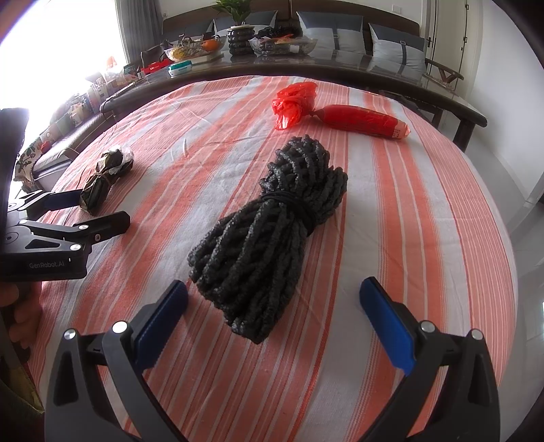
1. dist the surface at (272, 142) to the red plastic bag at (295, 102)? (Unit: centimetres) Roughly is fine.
~6 cm.
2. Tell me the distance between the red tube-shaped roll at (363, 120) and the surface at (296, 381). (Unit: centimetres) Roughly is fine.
~25 cm.
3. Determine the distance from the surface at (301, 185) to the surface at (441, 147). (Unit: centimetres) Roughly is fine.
~27 cm.
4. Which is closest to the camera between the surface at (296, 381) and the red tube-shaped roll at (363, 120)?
The surface at (296, 381).
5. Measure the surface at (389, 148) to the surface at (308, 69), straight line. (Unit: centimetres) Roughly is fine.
~34 cm.
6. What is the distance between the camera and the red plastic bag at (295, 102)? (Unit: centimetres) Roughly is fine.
~20 cm.
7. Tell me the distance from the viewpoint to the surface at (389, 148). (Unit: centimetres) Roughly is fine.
~20 cm.
